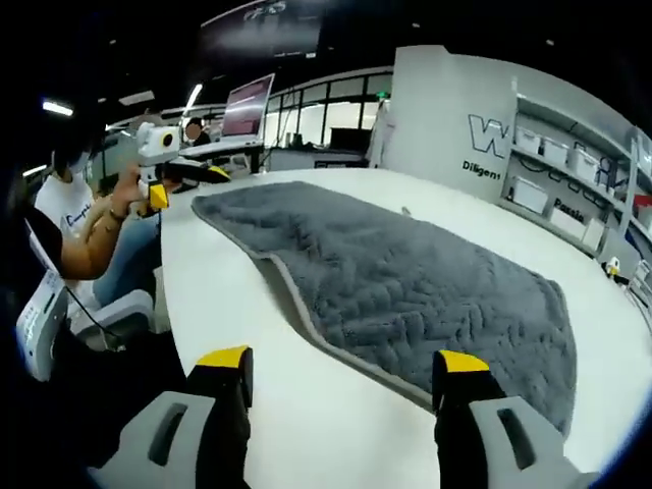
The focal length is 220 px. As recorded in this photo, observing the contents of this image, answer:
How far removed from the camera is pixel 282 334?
0.154 meters

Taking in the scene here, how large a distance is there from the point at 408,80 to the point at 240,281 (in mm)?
3235

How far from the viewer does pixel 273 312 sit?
6.85 inches

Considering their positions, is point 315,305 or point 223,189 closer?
point 315,305

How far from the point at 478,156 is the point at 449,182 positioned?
53.8 cm

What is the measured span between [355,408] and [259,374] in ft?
0.215

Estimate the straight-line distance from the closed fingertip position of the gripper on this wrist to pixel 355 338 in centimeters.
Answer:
2.5

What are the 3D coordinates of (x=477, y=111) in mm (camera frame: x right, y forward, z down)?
(1706, 1782, -1740)

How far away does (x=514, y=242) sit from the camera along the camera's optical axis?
1.323 feet

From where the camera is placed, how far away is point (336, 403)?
109 mm

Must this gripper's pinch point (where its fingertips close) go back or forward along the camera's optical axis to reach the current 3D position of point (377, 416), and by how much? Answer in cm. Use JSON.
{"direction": "back", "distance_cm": 2.6}

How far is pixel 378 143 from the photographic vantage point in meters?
2.461

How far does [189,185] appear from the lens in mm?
555

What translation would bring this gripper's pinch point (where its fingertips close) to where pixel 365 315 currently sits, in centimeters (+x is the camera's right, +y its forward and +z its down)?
(1.1, 4.3, -0.5)

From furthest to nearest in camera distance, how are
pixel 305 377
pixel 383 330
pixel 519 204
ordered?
pixel 519 204 > pixel 383 330 > pixel 305 377

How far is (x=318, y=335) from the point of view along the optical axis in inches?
6.05

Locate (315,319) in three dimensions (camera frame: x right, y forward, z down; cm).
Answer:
(-1.7, 16.2, 5.1)

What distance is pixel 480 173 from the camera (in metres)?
2.072

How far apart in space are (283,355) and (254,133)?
2.275 ft

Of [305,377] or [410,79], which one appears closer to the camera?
[305,377]

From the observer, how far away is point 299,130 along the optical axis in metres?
4.812

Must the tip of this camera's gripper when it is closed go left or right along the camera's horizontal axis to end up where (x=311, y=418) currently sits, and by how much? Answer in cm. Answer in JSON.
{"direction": "left", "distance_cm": 2.7}

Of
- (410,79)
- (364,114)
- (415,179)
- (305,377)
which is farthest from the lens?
(364,114)

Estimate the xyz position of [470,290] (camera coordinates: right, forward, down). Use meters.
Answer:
(0.150, 0.209, 0.042)

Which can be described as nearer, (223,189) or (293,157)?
(223,189)

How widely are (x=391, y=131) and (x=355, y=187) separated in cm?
244.9

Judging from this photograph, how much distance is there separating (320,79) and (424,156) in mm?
3216
